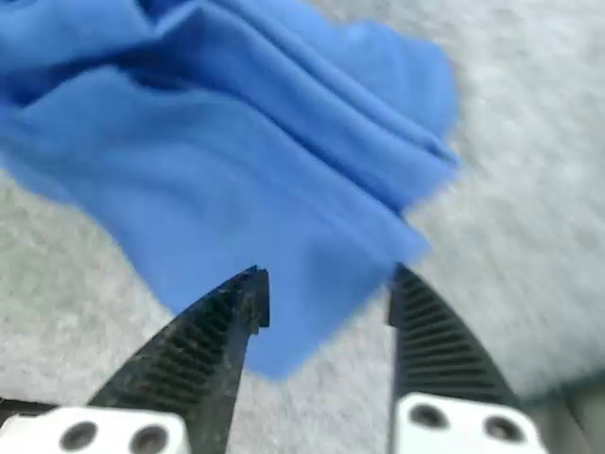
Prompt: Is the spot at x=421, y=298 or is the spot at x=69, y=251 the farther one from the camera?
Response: The spot at x=69, y=251

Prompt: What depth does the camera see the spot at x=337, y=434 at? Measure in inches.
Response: 9 inches

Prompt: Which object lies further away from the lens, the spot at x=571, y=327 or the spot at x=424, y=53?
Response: The spot at x=571, y=327

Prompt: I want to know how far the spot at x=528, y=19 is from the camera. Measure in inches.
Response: 5 inches

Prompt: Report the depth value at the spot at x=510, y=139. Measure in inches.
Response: 6 inches

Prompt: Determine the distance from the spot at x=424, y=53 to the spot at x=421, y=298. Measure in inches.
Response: 3 inches

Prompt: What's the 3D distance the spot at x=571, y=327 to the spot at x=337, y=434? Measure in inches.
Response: 5 inches

